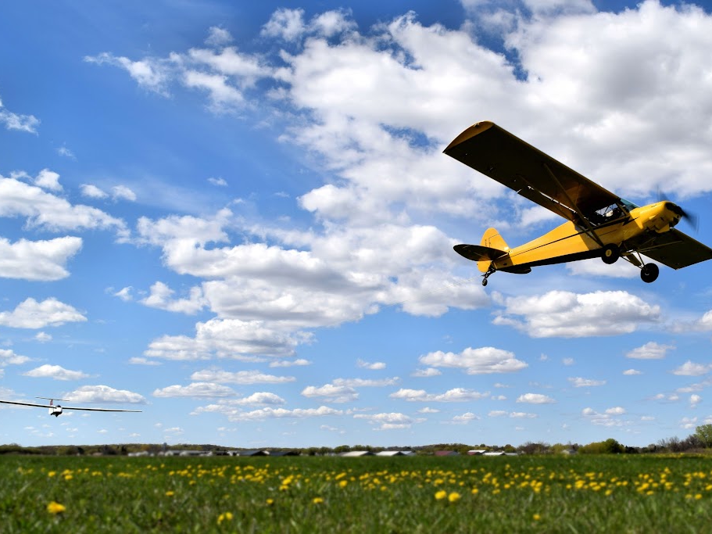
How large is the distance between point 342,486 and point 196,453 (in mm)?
5229

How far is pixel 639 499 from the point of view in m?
7.09

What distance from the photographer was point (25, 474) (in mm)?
8472

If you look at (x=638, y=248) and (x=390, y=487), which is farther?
(x=638, y=248)

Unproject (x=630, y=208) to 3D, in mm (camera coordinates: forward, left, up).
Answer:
(25458, -11480, 2455)

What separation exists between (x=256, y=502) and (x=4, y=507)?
8.78 feet

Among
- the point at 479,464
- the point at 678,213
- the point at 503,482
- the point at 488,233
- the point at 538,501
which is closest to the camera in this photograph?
the point at 538,501

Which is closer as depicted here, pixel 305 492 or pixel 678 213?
pixel 305 492

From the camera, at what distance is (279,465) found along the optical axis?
9.92m

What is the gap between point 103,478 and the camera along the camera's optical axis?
820 centimetres

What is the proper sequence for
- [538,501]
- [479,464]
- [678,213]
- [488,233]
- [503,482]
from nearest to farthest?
[538,501], [503,482], [479,464], [678,213], [488,233]

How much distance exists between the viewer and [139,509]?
640cm

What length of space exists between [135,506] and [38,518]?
913 millimetres

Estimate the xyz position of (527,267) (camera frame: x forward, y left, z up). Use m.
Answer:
(31.01, -8.73, 0.00)

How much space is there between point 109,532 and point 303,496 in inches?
88.6

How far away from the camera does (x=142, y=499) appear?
6.80 metres

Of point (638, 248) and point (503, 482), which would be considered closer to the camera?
point (503, 482)

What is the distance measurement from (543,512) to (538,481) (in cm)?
239

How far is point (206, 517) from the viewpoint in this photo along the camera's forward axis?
597 centimetres

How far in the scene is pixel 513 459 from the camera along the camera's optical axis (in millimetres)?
11279

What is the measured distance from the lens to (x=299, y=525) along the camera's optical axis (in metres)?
5.61

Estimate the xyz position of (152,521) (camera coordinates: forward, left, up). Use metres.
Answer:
(5.95, 2.00, -2.50)

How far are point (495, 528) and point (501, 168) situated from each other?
21823 millimetres
